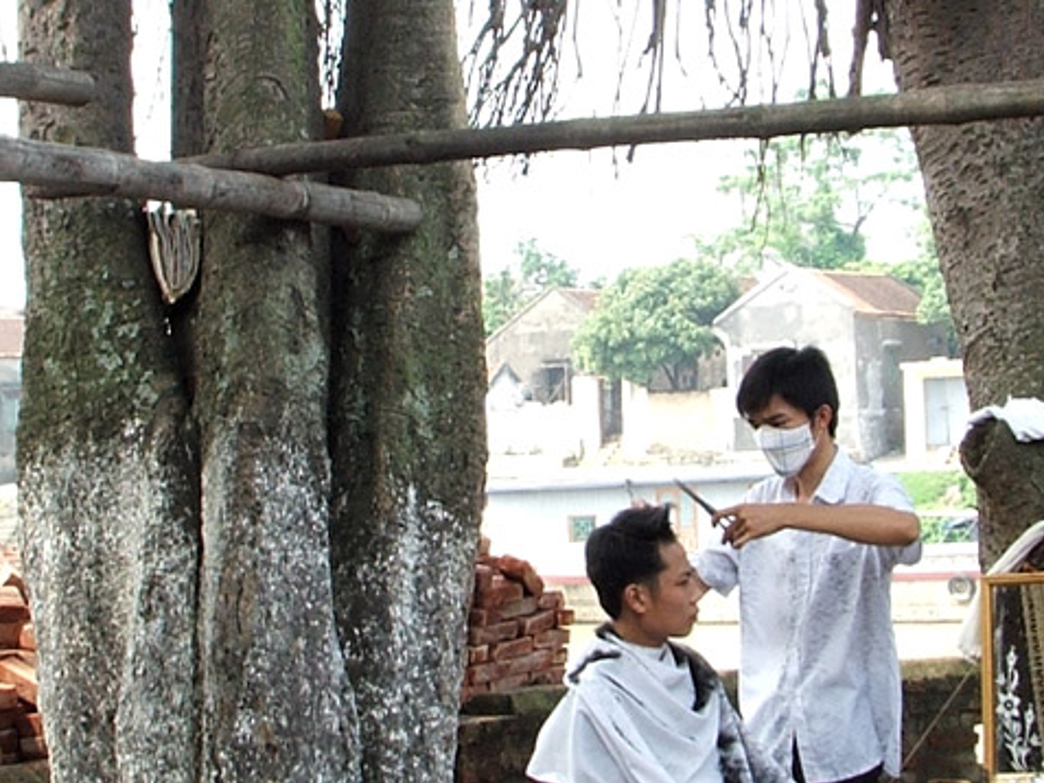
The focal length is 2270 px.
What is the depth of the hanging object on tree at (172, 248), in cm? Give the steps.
Edges: (166, 203), (176, 305)
Physical span ≈ 22.5 cm
Apparent span = √((176 − 166)² + (305 − 203)²) = 102 px
Distance from the camera = focal length × physical span ÷ apparent span = 2270 × 22.5 ÷ 102 = 500.7 cm
